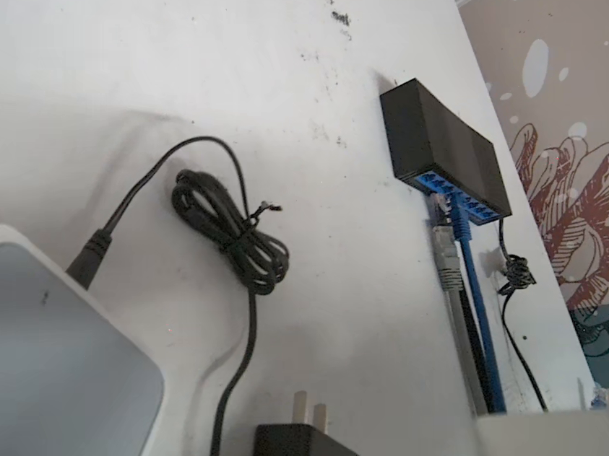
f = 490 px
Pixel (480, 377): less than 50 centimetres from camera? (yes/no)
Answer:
yes
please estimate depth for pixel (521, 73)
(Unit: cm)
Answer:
about 71.7 centimetres
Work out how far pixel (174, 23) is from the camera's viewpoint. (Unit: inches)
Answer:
about 8.9 inches
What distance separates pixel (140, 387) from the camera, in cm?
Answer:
about 13.2 centimetres
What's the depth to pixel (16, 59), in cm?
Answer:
about 14.9 centimetres
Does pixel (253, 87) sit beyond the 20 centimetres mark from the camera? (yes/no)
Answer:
yes
